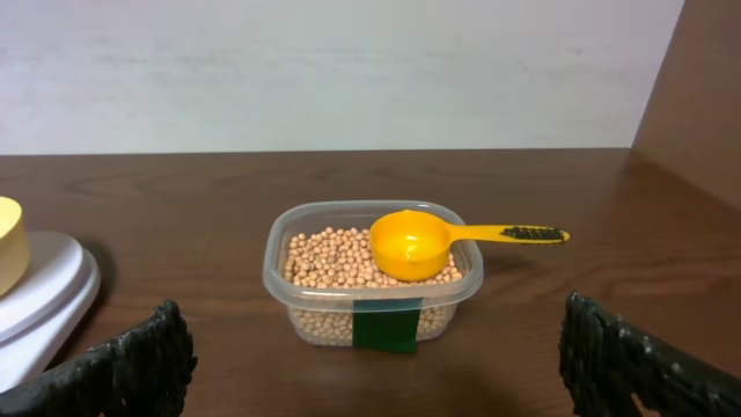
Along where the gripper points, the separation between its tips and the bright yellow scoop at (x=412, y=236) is 20 cm.
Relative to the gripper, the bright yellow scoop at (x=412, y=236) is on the right.
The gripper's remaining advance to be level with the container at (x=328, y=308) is 12 cm.
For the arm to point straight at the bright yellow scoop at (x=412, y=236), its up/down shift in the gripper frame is 8 cm down.
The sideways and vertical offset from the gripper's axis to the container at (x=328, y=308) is 3 cm left and 9 cm down.
